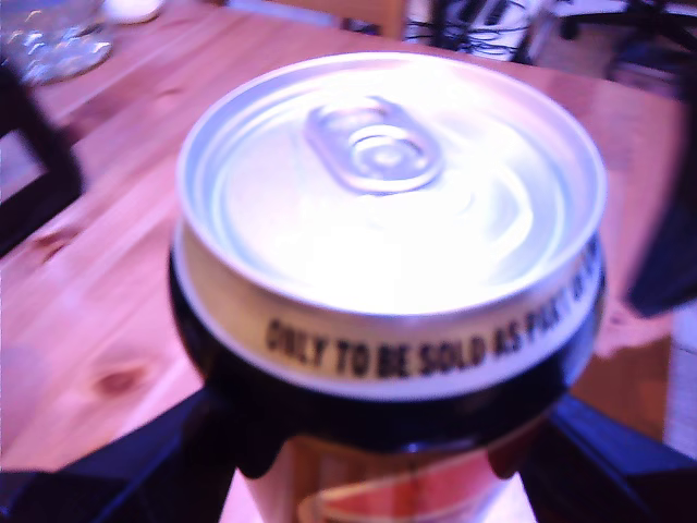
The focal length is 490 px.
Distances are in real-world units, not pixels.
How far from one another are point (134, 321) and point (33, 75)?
366mm

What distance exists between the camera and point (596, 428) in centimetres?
9.1

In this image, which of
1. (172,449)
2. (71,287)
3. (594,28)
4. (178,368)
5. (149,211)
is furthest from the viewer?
(594,28)

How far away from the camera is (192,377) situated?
0.976 ft

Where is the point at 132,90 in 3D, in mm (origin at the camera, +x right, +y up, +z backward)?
(-234, 185, -519)

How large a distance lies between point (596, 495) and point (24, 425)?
30.4 centimetres

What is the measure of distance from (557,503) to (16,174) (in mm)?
400

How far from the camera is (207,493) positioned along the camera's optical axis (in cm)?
10.3

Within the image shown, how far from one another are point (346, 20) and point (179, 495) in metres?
0.718

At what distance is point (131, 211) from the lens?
395 millimetres

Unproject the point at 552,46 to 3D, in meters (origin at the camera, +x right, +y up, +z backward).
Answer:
(0.802, 0.902, -2.020)

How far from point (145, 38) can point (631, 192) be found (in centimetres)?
56.0

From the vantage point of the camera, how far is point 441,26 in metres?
1.201

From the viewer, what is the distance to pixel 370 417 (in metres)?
0.062

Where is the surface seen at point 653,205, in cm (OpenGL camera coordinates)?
(23.2, 4.8, -38.5)

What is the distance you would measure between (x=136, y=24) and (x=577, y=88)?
532 millimetres

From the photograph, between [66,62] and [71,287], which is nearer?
[71,287]

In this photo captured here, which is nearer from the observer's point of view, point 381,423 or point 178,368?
point 381,423

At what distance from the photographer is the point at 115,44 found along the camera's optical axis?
1.940 feet

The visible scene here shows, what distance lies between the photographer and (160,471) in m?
0.085

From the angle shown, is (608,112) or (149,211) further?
(608,112)

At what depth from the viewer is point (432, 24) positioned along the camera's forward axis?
1.235 m

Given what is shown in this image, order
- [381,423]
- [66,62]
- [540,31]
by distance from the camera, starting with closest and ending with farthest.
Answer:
[381,423] → [66,62] → [540,31]
